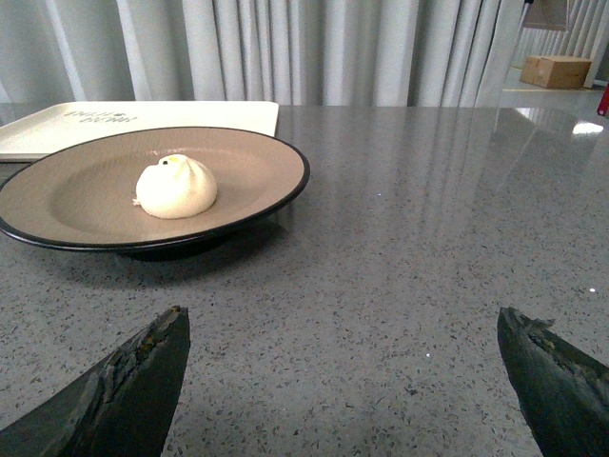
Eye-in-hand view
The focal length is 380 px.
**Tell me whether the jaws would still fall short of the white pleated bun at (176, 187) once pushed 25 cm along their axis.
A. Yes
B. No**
B

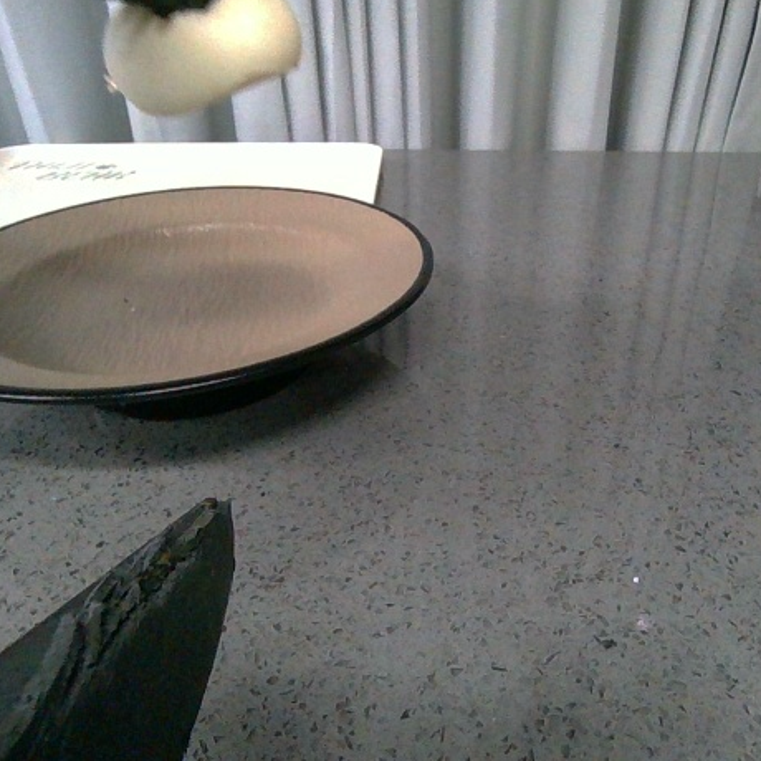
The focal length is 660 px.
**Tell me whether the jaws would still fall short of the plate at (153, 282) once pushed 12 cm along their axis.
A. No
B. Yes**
B

